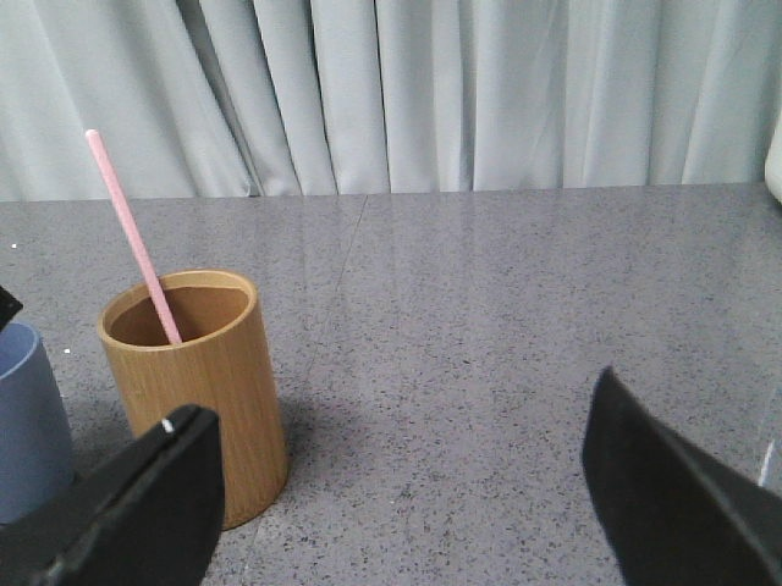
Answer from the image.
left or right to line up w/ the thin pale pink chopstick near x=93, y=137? left
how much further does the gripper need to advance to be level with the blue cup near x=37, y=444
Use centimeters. approximately 19 centimeters
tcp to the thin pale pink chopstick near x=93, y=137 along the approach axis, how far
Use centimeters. approximately 24 centimeters
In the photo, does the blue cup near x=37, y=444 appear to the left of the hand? yes
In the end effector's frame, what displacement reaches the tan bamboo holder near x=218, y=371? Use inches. 3 inches left, 3 inches down, 7 inches forward
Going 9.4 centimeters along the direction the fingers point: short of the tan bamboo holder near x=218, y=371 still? yes
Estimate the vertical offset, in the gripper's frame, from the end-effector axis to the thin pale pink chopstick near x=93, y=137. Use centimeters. 3 centimeters up
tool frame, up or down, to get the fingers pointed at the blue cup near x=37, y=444 down
